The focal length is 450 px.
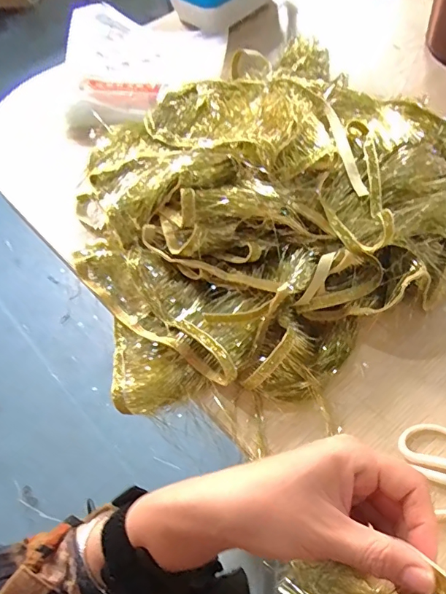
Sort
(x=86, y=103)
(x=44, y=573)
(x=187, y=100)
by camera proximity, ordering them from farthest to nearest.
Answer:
1. (x=86, y=103)
2. (x=187, y=100)
3. (x=44, y=573)

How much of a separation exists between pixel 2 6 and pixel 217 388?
100.35 inches

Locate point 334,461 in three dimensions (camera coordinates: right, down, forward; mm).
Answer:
(59, 89, 218)

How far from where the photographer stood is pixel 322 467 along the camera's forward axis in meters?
0.22

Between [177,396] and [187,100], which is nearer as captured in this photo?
[177,396]

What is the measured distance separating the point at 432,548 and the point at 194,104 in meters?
0.48

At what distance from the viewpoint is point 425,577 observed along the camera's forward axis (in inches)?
6.87

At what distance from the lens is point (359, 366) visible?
0.41 m

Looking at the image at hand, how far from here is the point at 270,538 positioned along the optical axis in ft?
0.68

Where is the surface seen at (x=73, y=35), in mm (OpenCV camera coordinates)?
(-176, -313, 757)

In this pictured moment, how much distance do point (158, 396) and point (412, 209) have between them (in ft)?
0.98

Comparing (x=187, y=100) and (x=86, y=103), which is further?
(x=86, y=103)

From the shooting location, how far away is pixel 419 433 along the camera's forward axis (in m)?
0.35

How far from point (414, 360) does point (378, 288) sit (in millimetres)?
78

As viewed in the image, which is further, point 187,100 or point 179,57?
point 179,57

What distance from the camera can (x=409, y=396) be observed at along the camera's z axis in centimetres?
38.1

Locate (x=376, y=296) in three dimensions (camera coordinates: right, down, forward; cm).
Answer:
(15.0, 0.5, 42.7)

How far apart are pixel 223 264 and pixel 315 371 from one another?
130 millimetres

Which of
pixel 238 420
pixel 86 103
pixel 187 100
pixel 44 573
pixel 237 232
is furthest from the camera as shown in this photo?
pixel 86 103

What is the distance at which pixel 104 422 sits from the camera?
124.5cm

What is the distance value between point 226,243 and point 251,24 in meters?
0.46

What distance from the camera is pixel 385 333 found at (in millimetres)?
421

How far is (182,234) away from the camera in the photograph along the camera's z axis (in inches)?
17.92
